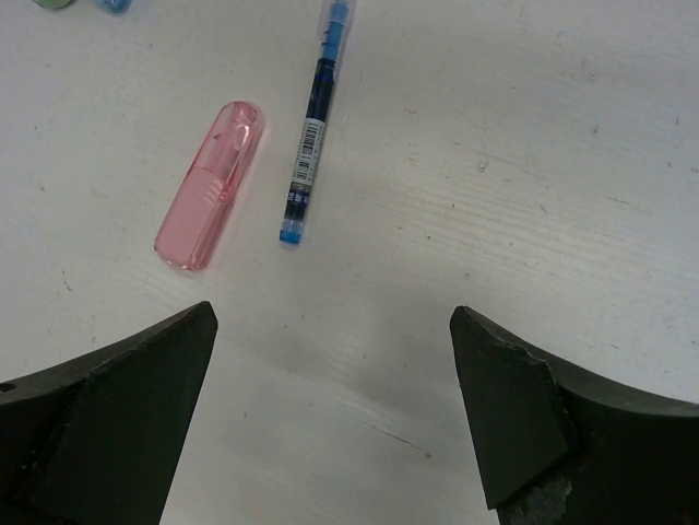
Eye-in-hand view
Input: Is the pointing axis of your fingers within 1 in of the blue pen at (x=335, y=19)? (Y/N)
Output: N
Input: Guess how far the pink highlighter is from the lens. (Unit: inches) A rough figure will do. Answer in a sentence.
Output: The camera is 8 in from the pink highlighter.
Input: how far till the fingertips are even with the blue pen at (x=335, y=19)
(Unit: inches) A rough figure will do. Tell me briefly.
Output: About 5 in along the axis.
